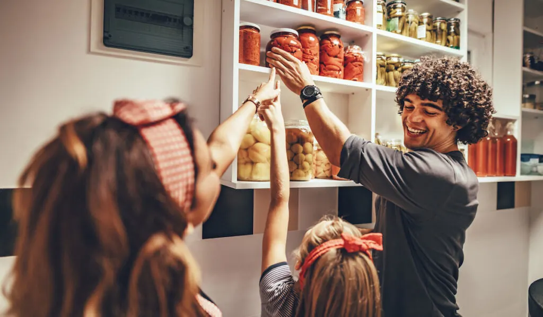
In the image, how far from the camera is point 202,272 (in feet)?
3.84

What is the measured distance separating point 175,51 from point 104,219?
80cm

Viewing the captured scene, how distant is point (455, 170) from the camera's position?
962 millimetres

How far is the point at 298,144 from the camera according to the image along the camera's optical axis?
1075mm

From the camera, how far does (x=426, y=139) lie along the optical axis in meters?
1.08

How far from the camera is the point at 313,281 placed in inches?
26.5

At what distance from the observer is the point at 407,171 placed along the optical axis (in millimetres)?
941

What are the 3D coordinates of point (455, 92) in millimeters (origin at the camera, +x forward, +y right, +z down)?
(1040, 574, -205)

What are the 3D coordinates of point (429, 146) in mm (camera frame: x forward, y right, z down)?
(1097, 519, -38)

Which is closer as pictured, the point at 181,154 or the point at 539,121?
the point at 181,154

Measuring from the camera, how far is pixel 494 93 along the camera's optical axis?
76.8 inches

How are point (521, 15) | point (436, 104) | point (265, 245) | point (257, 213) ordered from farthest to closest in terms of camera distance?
point (521, 15) > point (257, 213) > point (436, 104) > point (265, 245)

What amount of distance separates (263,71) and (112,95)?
469 mm

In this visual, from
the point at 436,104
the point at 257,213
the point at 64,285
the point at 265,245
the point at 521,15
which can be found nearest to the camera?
the point at 64,285

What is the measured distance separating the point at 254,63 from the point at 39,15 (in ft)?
2.02

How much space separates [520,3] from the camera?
6.09ft

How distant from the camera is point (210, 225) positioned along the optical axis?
1.18 m

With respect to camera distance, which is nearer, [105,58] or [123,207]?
[123,207]

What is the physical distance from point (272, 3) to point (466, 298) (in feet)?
6.42

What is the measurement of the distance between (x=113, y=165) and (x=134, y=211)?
0.06 metres

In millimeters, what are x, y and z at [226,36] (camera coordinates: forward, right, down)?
(1095, -147, -398)

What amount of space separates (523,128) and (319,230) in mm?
2137

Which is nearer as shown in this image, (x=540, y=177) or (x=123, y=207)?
(x=123, y=207)
